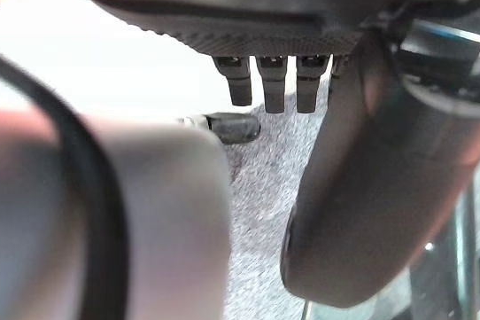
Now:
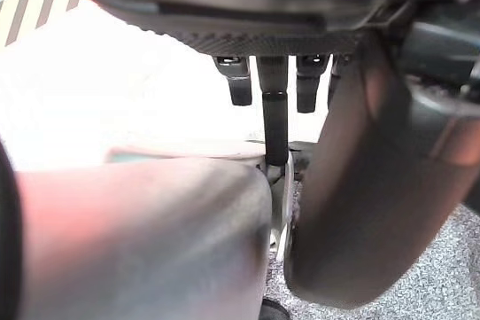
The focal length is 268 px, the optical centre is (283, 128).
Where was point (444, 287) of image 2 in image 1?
hidden
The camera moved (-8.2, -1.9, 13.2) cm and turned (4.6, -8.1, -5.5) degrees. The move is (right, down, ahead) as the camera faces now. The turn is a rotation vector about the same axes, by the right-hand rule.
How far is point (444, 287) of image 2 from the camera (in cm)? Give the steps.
In image 1: hidden, so can't triangulate
Estimated depth ~ 49.6 cm
